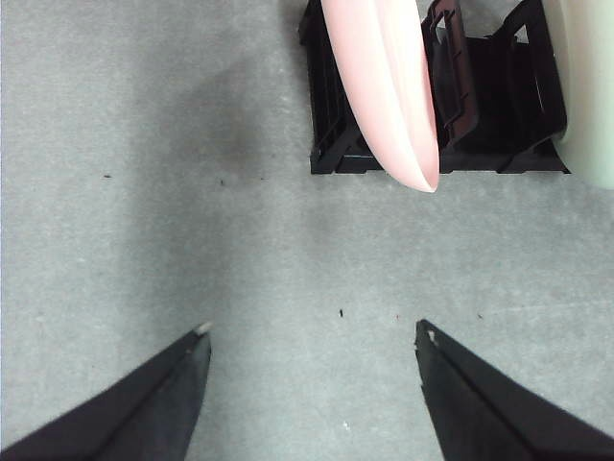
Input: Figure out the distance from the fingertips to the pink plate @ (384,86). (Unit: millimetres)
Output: 118 millimetres
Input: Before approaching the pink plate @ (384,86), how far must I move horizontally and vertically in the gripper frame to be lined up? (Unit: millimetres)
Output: right by 30 millimetres, up by 63 millimetres
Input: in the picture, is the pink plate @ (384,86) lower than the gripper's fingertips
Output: no
